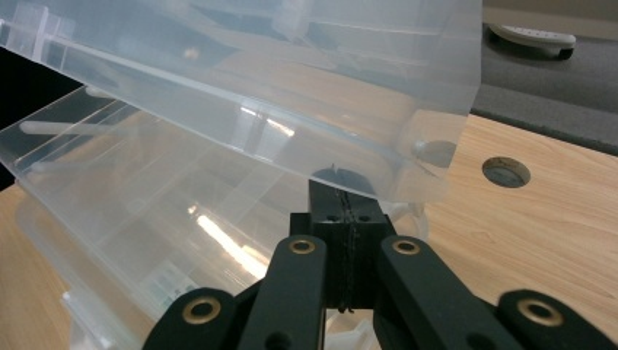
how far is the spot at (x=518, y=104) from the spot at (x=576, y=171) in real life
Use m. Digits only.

1.184

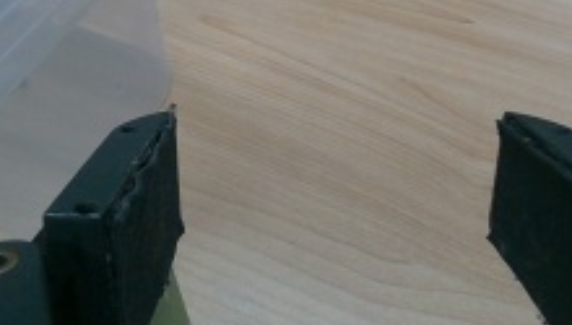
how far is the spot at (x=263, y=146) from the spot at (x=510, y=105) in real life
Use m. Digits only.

0.127

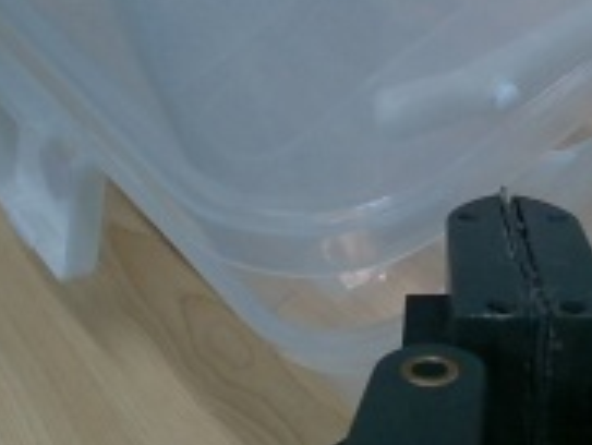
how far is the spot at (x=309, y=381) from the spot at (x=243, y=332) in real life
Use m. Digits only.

0.035

